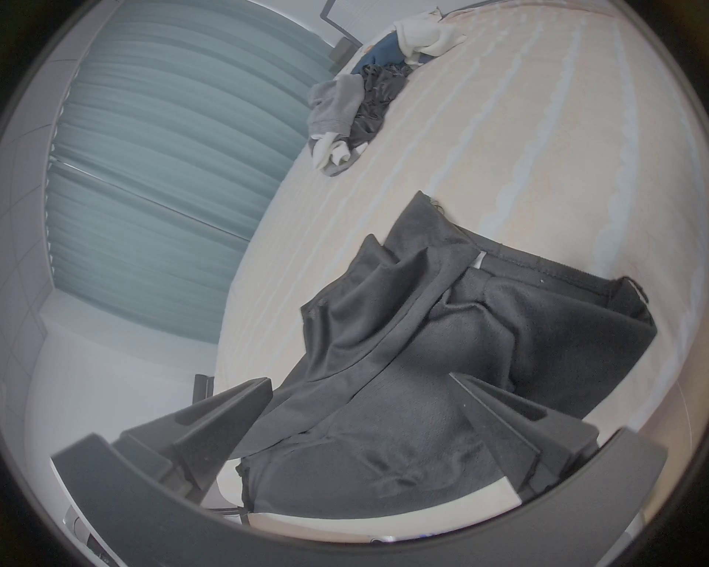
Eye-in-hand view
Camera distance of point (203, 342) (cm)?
207.1cm.

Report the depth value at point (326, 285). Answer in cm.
26.3cm.

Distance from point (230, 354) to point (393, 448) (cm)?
83.9cm.

